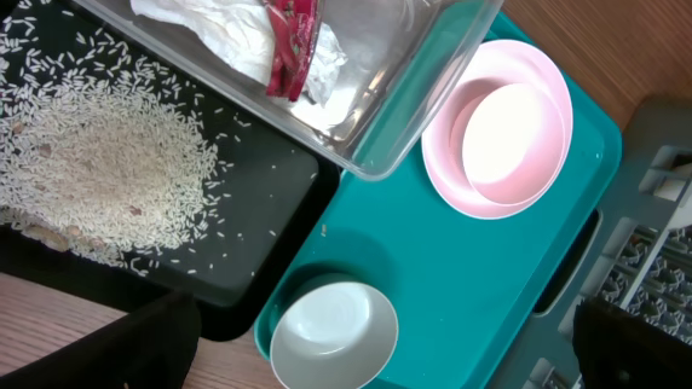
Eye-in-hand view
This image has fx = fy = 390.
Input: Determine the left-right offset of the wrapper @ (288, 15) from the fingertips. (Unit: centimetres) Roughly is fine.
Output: 7 to the left
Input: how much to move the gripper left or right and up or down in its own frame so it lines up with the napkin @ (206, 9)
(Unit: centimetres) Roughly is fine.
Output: 13 to the left, 5 up
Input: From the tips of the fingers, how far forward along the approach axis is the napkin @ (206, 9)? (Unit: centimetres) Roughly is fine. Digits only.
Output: 23
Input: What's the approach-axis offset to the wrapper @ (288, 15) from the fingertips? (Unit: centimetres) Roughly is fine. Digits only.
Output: 24
